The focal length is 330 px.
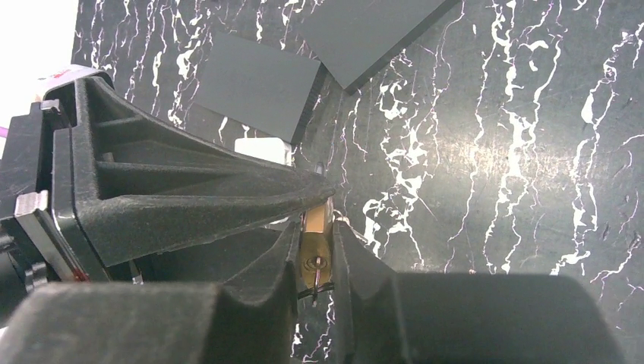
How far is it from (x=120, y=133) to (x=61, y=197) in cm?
5.3

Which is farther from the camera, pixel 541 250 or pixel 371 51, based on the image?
pixel 371 51

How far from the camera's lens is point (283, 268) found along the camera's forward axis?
0.089 metres

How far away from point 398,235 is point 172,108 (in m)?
0.371

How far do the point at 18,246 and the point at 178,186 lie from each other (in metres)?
0.045

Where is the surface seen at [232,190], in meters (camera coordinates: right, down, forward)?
(-0.033, 0.002, 0.119)

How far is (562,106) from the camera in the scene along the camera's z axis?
312 millimetres

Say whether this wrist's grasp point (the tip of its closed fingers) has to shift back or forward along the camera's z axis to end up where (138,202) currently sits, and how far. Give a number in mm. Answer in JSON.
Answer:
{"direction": "back", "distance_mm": 61}

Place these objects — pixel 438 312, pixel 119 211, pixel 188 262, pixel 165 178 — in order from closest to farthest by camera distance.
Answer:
pixel 438 312
pixel 119 211
pixel 165 178
pixel 188 262

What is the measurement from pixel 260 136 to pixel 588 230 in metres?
0.364

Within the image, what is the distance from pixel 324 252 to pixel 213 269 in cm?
5.3

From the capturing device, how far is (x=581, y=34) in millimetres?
307

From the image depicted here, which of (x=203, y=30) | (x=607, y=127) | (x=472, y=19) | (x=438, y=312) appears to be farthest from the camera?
(x=203, y=30)

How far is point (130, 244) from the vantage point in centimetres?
9.3

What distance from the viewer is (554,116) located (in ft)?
1.030

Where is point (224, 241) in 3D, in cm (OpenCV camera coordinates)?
(-4.6, 2.6, 15.4)

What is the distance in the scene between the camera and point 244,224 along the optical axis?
0.366ft

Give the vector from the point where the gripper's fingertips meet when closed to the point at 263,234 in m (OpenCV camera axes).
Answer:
(-0.021, 0.007, 0.012)

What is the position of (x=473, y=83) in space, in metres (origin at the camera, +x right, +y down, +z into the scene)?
(0.157, -0.106, 0.340)

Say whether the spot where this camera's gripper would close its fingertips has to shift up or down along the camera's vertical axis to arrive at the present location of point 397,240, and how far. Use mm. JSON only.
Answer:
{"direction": "down", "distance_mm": 43}

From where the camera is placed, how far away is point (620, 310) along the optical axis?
0.294 metres

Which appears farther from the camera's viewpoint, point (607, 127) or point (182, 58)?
point (182, 58)

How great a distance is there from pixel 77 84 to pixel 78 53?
563 mm

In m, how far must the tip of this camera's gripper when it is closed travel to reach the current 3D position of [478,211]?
0.252

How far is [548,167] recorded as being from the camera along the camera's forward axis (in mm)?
315

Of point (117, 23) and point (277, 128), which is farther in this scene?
point (117, 23)

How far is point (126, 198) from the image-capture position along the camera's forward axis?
3.47 inches
